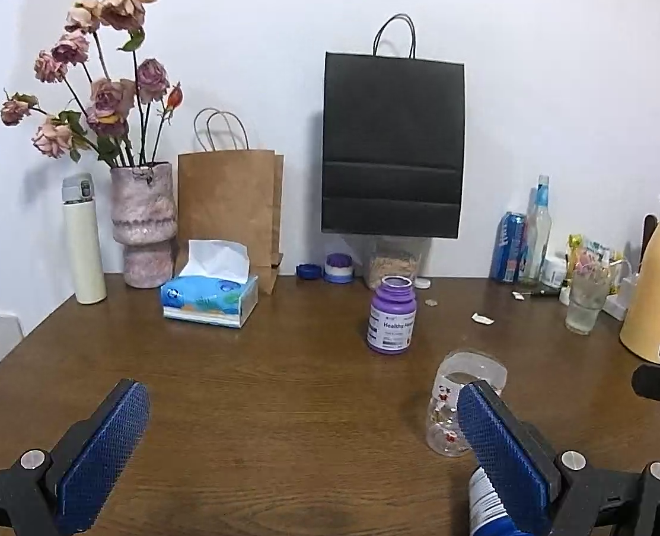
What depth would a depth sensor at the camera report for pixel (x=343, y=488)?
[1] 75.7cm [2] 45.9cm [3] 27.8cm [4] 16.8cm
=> [3] 27.8cm
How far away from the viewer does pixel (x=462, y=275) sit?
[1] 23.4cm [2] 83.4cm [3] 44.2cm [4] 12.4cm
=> [2] 83.4cm
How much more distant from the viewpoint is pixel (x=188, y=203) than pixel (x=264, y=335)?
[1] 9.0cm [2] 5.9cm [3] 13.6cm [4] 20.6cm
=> [3] 13.6cm
